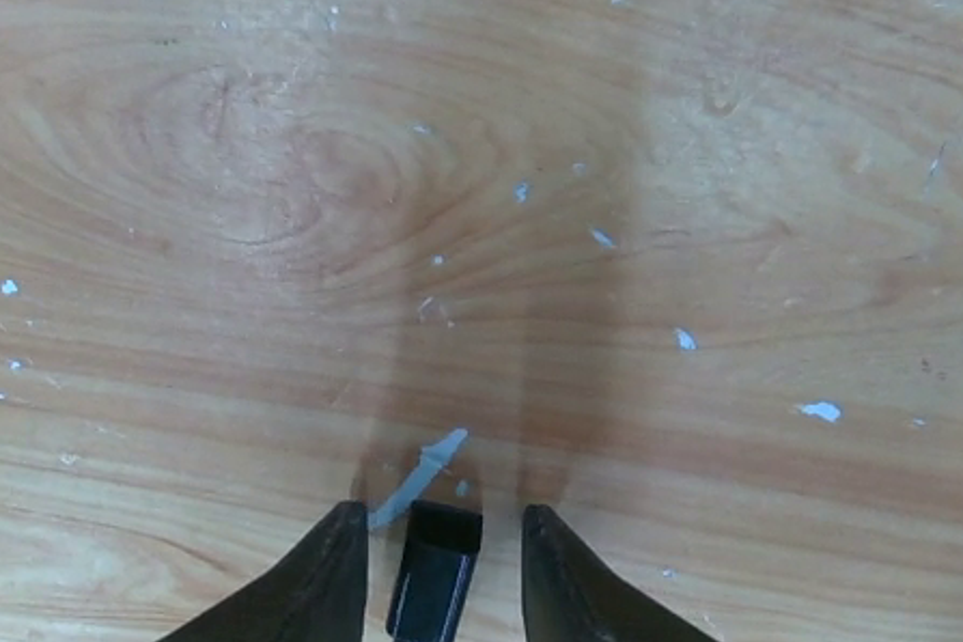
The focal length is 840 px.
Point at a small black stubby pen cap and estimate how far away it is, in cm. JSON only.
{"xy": [425, 606], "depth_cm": 14.8}
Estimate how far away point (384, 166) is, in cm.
12.2
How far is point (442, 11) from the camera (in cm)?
11.1
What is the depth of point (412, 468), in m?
0.147
